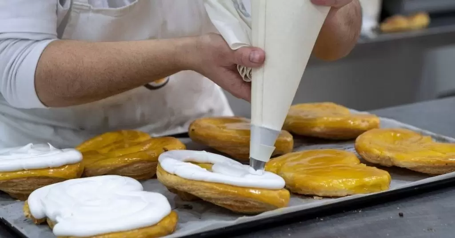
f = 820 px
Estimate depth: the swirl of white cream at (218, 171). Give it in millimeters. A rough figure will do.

1066 mm

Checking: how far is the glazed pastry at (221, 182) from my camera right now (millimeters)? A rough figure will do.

1016 mm

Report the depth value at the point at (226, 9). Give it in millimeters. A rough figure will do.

1125 mm

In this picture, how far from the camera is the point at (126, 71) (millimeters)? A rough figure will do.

1196 mm

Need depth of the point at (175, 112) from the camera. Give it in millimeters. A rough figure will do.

1456 mm

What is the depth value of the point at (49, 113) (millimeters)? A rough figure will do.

1343 mm

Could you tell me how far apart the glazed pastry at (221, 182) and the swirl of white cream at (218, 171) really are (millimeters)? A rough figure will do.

52 mm

